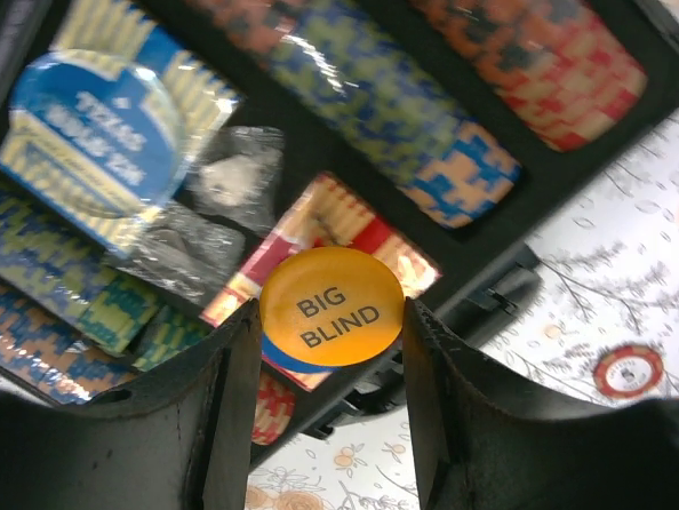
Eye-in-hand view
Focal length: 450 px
The distance from the camera to the surface at (x=597, y=237) is two hundred forty-two millimetres.
Of the surface at (x=542, y=164) and the surface at (x=553, y=284), the more distant from the viewpoint is the surface at (x=553, y=284).
The depth gap between the surface at (x=161, y=337) and the farther surface at (x=332, y=496) is one hundred thirty-four millimetres.
In the comparison between the surface at (x=506, y=351) and the surface at (x=477, y=429), the closer to the camera is the surface at (x=477, y=429).
The distance of the surface at (x=542, y=164) from the surface at (x=332, y=496) is about two hundred ninety-two millimetres.
